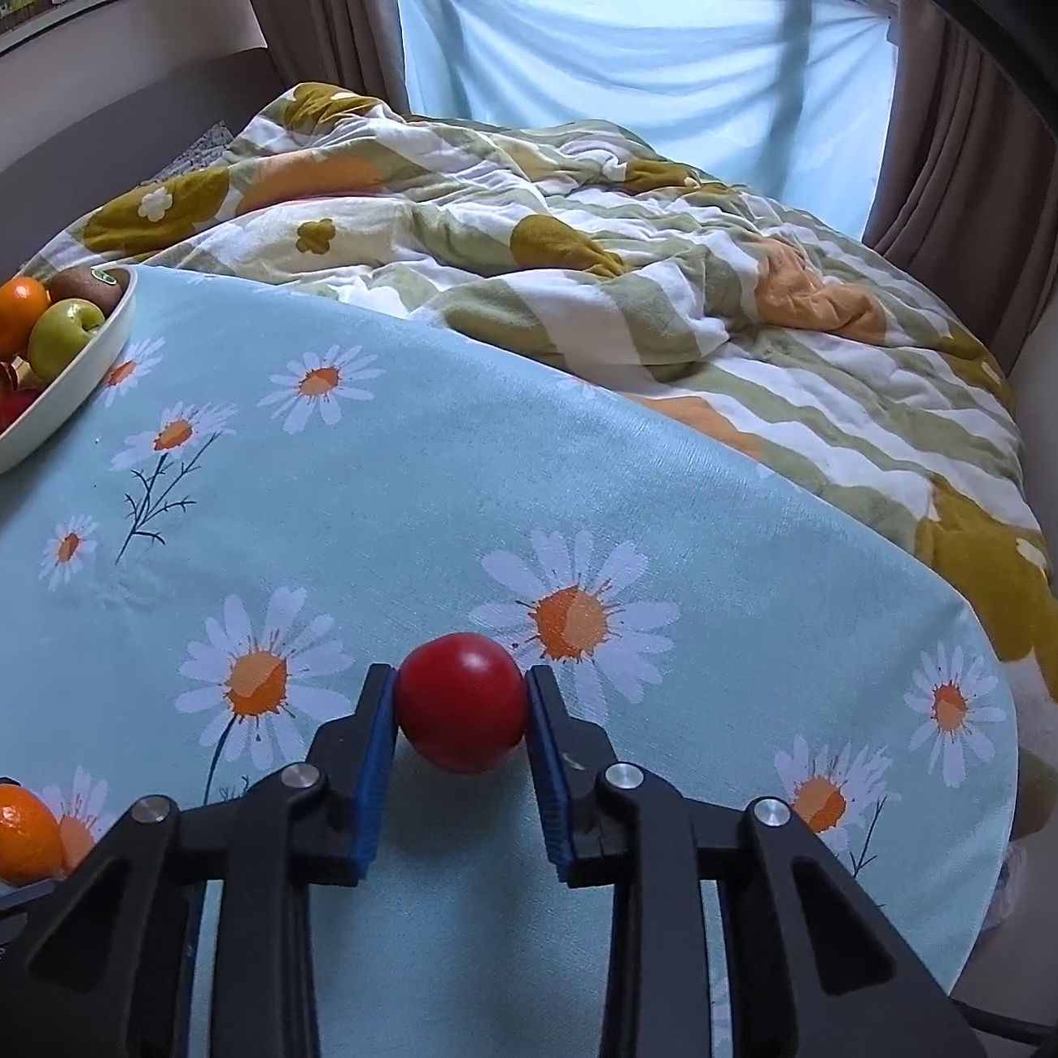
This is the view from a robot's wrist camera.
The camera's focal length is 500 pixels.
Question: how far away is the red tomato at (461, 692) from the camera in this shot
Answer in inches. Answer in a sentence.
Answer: Along the camera's viewing axis, the red tomato at (461, 692) is 4.1 inches out.

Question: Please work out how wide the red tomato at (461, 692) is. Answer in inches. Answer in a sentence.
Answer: A gripper closing on the red tomato at (461, 692) needs an opening of about 1.2 inches.

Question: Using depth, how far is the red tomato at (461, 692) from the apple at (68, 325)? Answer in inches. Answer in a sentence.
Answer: The 3D distance between the red tomato at (461, 692) and the apple at (68, 325) comes to 11.6 inches.

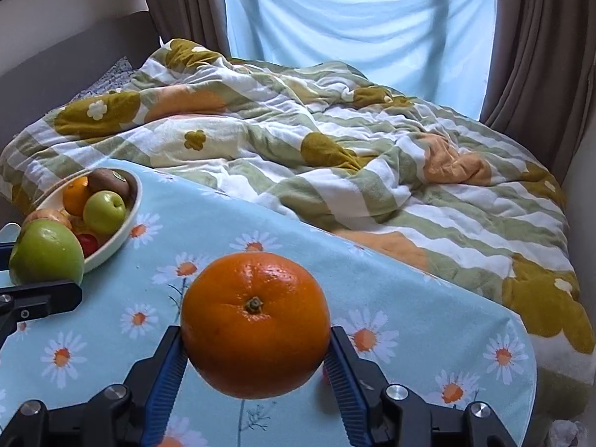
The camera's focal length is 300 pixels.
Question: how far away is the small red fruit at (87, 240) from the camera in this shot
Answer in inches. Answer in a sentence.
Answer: Along the camera's viewing axis, the small red fruit at (87, 240) is 12.8 inches out.

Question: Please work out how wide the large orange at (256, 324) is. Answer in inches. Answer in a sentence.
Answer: A gripper closing on the large orange at (256, 324) needs an opening of about 2.1 inches.

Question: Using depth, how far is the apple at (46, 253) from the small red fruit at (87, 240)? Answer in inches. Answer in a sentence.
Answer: The 3D distance between the apple at (46, 253) and the small red fruit at (87, 240) comes to 8.2 inches.

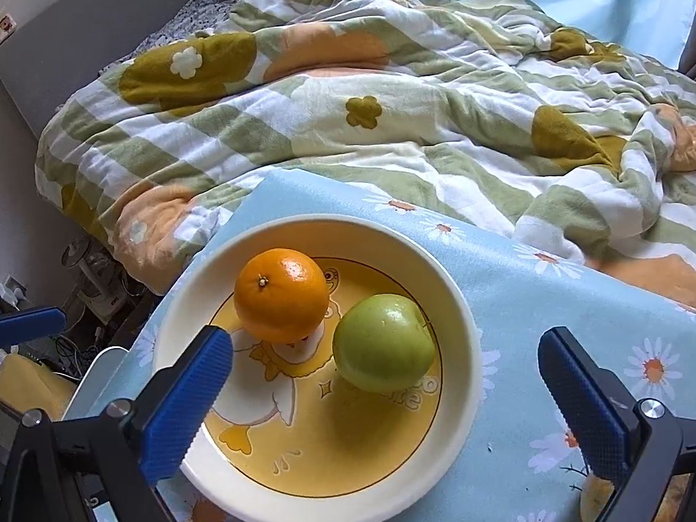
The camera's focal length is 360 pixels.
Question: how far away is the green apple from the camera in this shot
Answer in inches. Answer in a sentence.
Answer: Along the camera's viewing axis, the green apple is 6.7 inches out.

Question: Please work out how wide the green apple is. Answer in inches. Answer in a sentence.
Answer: A gripper closing on the green apple needs an opening of about 2.0 inches.

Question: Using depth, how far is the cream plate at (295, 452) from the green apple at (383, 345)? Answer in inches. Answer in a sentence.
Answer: The 3D distance between the cream plate at (295, 452) and the green apple at (383, 345) comes to 3.6 inches.

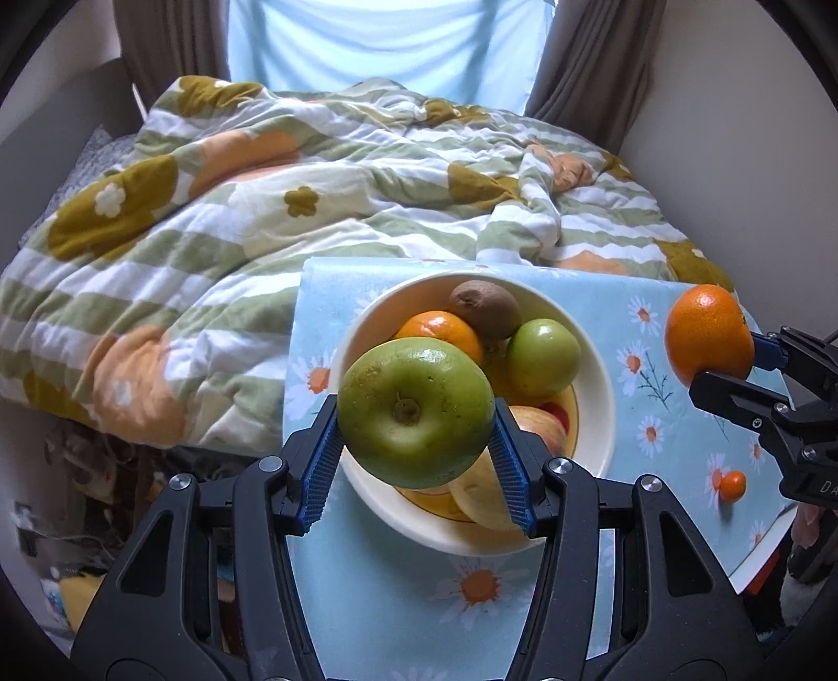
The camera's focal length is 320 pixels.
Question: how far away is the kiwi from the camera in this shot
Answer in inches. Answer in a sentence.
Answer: Along the camera's viewing axis, the kiwi is 7.9 inches out.

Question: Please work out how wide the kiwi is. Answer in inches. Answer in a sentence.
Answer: A gripper closing on the kiwi needs an opening of about 1.9 inches.

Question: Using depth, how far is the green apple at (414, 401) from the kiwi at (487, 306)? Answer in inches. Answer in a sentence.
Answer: The 3D distance between the green apple at (414, 401) and the kiwi at (487, 306) comes to 5.0 inches.

